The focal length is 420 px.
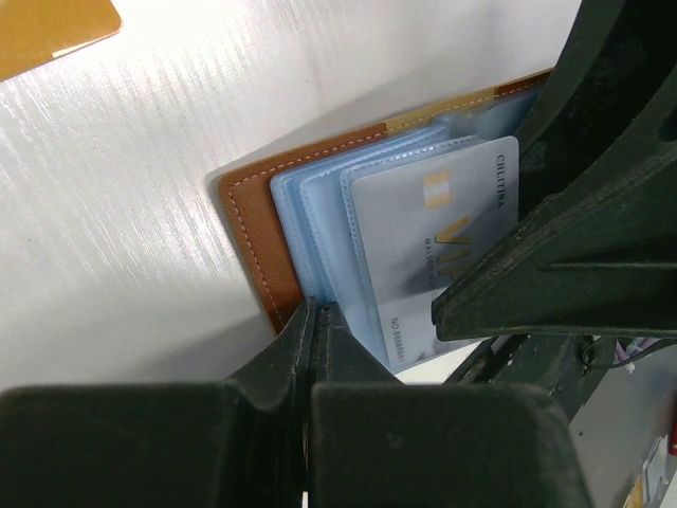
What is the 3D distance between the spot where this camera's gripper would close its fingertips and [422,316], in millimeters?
37

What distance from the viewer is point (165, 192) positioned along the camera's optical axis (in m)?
0.12

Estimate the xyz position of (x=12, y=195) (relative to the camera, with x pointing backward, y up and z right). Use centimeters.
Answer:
(-9.5, 1.5, -7.7)

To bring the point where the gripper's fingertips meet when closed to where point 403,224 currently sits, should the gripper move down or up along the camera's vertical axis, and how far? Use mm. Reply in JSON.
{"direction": "up", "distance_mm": 30}

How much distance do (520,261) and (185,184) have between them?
0.10m

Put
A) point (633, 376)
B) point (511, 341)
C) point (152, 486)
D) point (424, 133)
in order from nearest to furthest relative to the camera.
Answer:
point (152, 486)
point (424, 133)
point (511, 341)
point (633, 376)

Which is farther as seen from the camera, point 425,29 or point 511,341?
point 511,341

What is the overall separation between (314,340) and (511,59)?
187mm

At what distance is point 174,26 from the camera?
0.11 meters

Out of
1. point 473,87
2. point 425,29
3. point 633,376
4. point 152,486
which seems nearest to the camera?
point 152,486

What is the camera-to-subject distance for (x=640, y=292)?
0.12 m

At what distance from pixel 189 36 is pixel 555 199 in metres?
0.11

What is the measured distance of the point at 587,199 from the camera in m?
0.11

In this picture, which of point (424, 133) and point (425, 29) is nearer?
point (424, 133)

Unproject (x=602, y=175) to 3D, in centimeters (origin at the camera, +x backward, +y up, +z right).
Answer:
(-10.5, 2.1, 6.7)

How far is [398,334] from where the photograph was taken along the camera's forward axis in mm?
157

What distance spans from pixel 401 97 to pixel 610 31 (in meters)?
0.07

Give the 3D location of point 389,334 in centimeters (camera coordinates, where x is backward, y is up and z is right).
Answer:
(-15.6, -2.9, 1.8)

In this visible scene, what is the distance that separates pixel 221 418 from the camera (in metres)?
0.04

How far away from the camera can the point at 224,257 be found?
13.1 cm

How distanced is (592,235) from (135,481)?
120mm

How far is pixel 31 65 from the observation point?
3.69 inches

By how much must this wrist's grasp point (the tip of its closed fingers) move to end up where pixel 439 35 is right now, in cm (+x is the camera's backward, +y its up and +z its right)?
(-2.5, 11.4, 4.8)

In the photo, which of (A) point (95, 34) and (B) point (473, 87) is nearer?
(A) point (95, 34)

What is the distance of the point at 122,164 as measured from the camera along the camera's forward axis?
108 mm

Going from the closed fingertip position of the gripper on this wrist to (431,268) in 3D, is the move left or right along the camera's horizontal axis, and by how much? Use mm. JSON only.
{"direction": "right", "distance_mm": 38}
